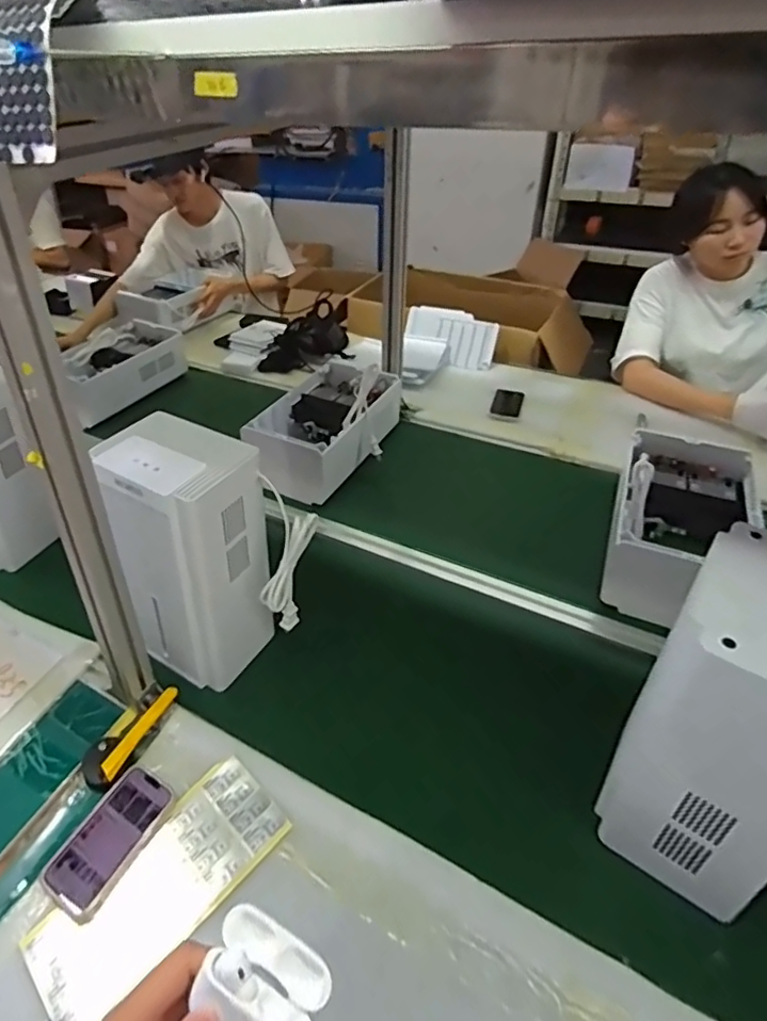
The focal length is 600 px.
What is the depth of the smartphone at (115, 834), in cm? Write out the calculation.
Opposite edges: (155, 777), (59, 903)
True size parallel to the image plane ≈ 18.5 cm
Size in the image = √((155 − 59)² + (903 − 777)²) = 158 px
Depth = focal length × true size ÷ size in the image = 600 × 18.5 ÷ 158 = 70.3 cm
